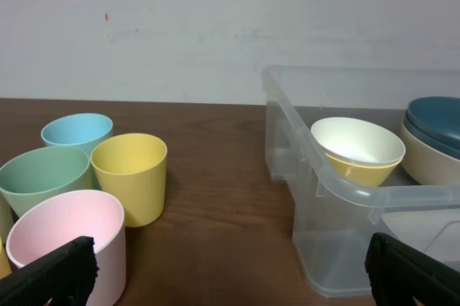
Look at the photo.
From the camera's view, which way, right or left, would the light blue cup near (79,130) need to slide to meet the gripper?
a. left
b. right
b
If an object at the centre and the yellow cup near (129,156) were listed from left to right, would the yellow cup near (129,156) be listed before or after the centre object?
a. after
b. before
b
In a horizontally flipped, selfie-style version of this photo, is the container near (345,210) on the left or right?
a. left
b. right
a
